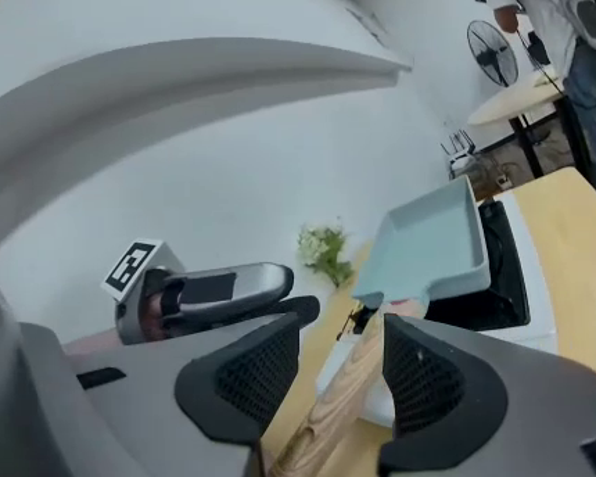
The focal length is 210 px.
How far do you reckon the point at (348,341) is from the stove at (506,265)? Approx. 21.2 centimeters.
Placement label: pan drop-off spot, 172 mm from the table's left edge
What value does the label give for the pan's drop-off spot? 172 mm
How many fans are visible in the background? Just one fan.
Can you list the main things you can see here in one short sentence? I can see a light blue-green pan with a wooden handle, a black and white stove, a plant, a fan, a round table, a person and dark gripper jaws.
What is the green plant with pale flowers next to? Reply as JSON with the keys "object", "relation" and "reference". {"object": "plant with pale flowers", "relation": "next to", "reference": "white wall"}
